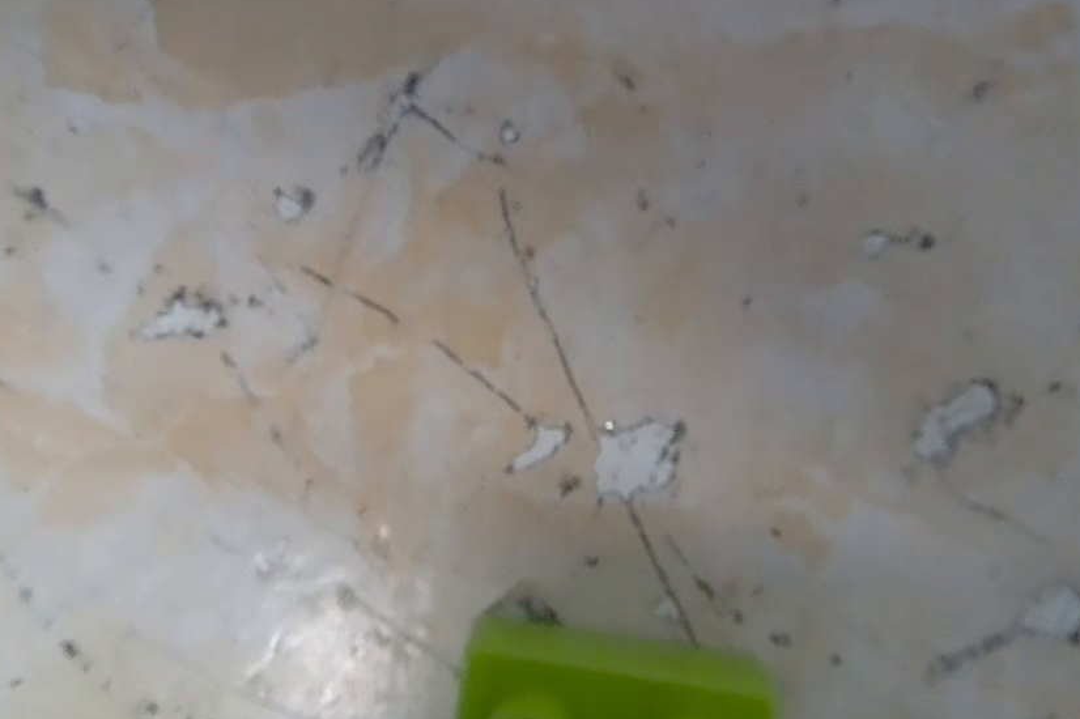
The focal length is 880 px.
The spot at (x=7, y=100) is 0 cm above the table.
